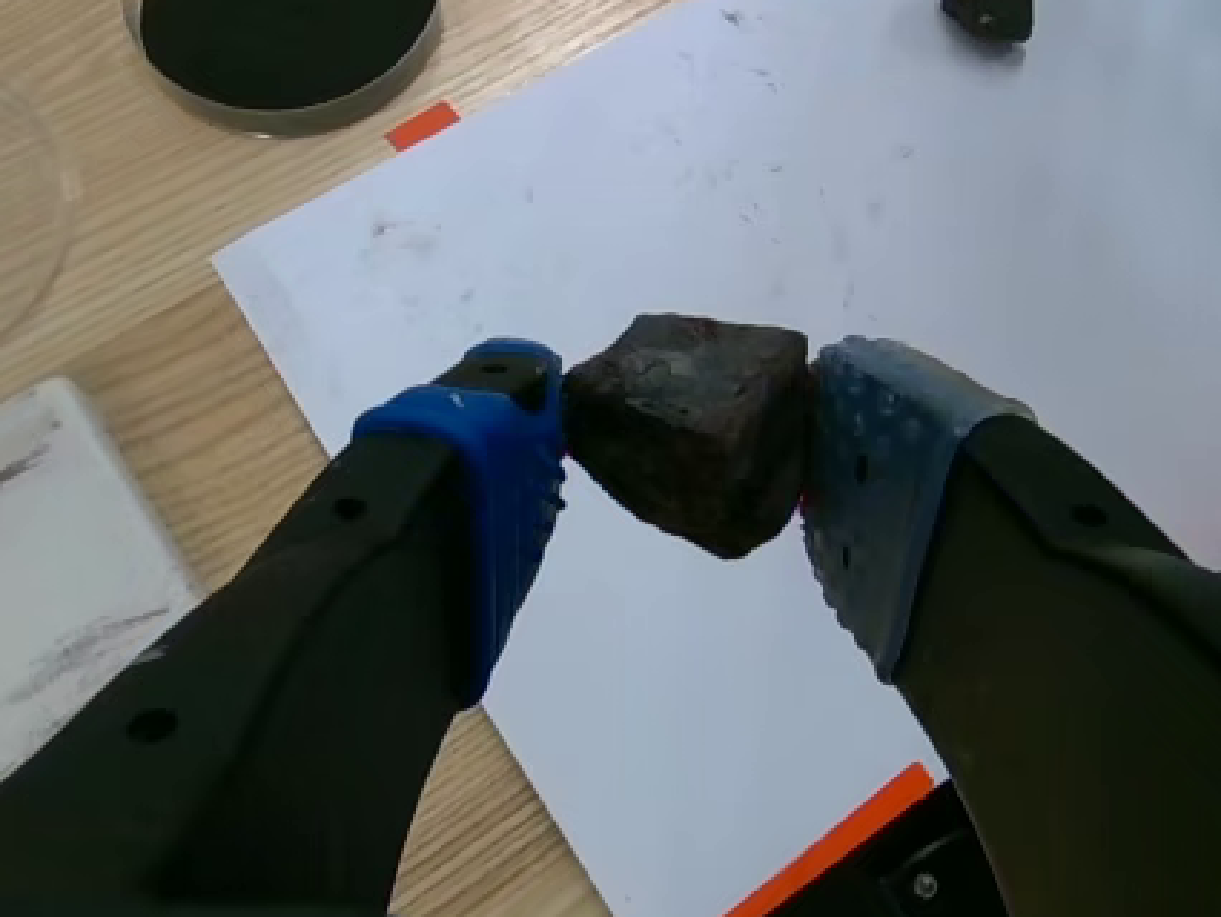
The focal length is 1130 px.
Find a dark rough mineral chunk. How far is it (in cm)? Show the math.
Location: (689, 414)
Edges: (565, 419), (803, 449)
Apparent size = sqrt((803 - 565)^2 + (449 - 419)^2) = 240 px
Physical size: about 3.0 cm
Distance = focal length * physical size / apparent size = 1130 * 3.0 / 240 = 14.1 cm
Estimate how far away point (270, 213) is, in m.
0.300
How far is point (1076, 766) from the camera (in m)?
0.096
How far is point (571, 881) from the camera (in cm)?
25.0
